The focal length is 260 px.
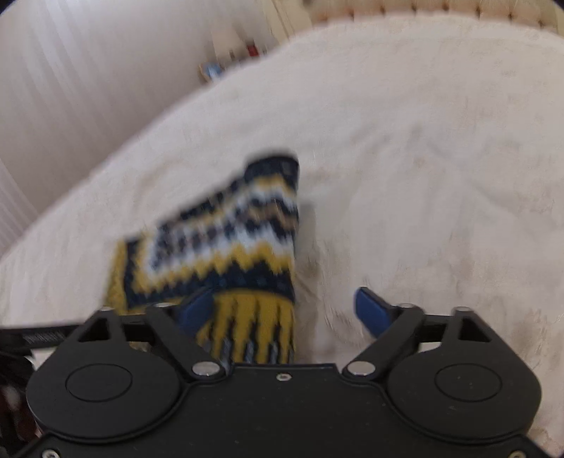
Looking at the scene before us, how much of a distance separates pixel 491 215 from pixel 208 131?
1.746ft

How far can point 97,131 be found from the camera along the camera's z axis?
1.056 meters

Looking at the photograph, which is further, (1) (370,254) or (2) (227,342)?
(1) (370,254)

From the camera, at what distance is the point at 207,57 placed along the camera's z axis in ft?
4.267

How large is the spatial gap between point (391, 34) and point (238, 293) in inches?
35.16

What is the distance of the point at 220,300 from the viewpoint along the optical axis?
149 millimetres

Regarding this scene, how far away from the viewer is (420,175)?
0.762 ft

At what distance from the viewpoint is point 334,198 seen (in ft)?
0.807

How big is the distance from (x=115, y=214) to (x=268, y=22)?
1.285 m

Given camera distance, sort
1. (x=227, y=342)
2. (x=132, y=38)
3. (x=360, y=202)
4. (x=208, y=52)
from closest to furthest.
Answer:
(x=227, y=342) < (x=360, y=202) < (x=132, y=38) < (x=208, y=52)

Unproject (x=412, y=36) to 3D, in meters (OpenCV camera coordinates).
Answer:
(0.379, -0.608, 0.556)

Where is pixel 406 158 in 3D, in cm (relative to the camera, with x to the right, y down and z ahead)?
(13.0, -8.6, 25.5)

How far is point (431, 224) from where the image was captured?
0.192 metres

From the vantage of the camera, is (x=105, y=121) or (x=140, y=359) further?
(x=105, y=121)

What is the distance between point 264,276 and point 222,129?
1.432ft

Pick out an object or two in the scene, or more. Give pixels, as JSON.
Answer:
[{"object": "sweater", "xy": [232, 240]}, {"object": "pale curtain", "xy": [71, 88]}]

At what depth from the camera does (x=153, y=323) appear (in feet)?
0.253

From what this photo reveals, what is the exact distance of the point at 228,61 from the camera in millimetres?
1297
